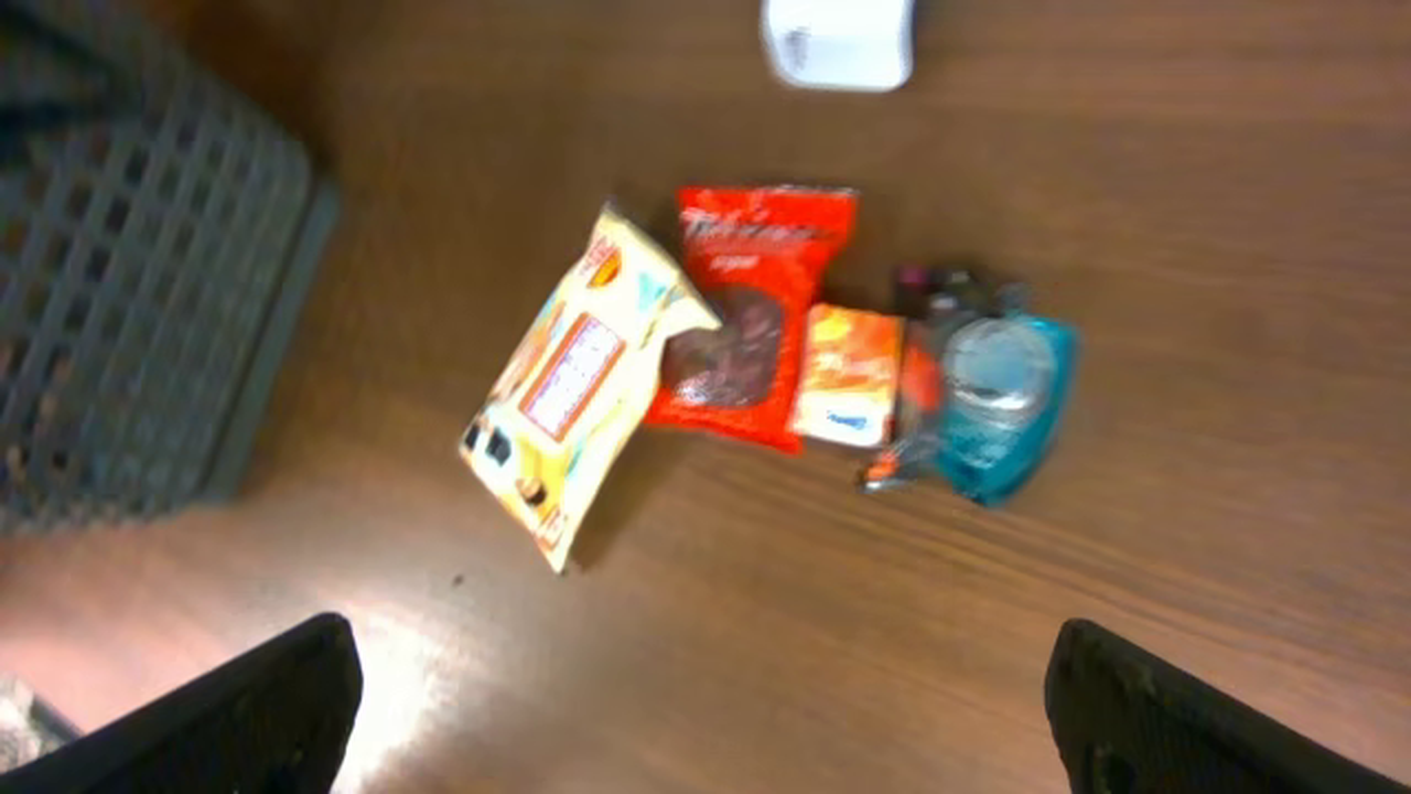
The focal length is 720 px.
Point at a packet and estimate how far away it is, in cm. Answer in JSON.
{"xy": [552, 428], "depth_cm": 47.2}
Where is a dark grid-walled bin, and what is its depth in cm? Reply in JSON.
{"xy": [164, 195], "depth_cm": 51.4}
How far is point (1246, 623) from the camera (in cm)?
33.8
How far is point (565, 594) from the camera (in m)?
0.484
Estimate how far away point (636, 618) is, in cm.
46.0
